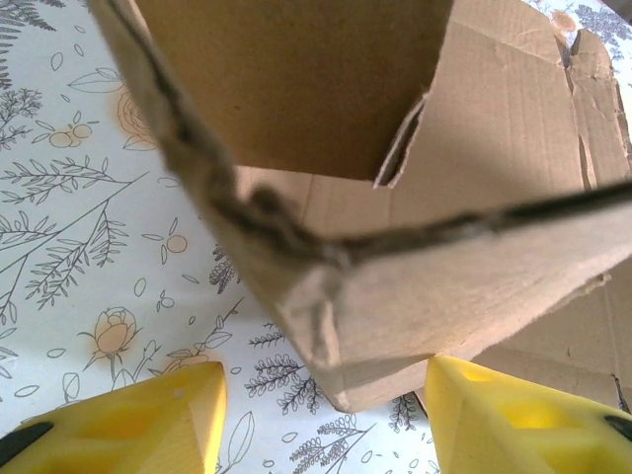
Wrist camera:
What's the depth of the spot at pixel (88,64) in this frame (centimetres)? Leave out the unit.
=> 20.7
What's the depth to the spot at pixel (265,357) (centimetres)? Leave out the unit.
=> 17.6
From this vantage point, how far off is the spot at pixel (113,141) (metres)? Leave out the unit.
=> 0.194
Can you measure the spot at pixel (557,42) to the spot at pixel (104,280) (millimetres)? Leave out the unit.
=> 419
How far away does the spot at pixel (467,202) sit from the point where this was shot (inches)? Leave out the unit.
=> 9.9
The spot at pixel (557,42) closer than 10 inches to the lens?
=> No.
